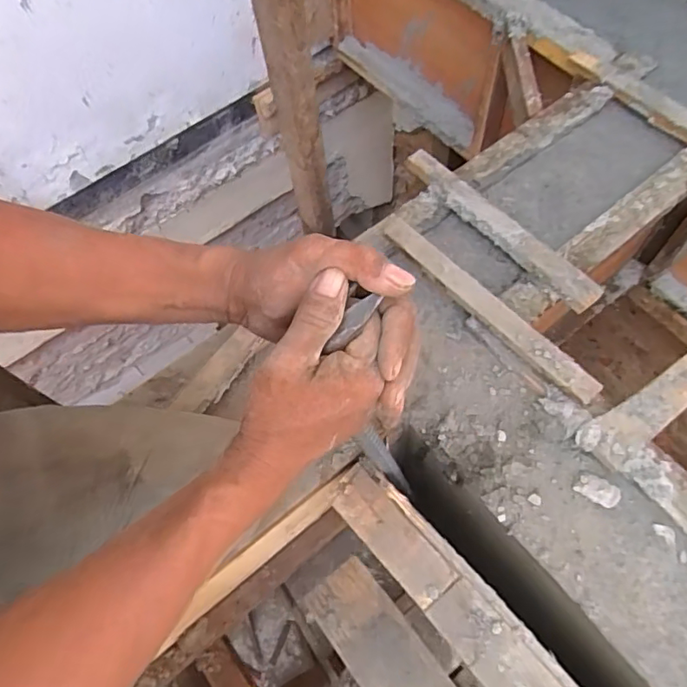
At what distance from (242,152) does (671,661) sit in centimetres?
160.5

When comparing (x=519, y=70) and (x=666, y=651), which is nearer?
(x=666, y=651)

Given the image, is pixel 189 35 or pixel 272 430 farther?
pixel 189 35

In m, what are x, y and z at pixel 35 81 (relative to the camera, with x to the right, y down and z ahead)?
(-0.673, -0.571, 1.182)

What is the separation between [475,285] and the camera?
72.1 cm

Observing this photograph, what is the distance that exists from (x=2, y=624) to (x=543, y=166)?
2.856ft

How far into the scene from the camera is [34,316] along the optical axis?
33.7 cm

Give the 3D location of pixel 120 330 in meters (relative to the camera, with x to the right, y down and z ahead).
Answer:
(-0.805, -0.045, 1.952)

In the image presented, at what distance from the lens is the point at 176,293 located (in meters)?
0.342

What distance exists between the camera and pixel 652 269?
3.660 ft

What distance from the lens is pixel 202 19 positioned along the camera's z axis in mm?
1326

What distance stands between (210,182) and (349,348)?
1566 mm

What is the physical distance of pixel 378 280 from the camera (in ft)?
0.980

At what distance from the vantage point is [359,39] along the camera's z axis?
1573 millimetres

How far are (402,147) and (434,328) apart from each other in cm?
161.3

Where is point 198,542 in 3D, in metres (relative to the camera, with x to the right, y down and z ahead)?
(-0.076, 0.105, 0.285)

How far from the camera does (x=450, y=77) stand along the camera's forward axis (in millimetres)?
1337

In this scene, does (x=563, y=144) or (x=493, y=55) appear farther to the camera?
(x=493, y=55)

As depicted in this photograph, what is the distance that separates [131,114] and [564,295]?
3.885 ft

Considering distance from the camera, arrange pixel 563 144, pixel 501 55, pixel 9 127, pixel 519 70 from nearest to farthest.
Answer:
pixel 563 144, pixel 519 70, pixel 501 55, pixel 9 127

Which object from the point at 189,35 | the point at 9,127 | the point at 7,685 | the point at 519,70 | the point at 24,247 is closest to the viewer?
the point at 7,685

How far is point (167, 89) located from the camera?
139.0cm

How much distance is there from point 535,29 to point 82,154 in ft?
3.510
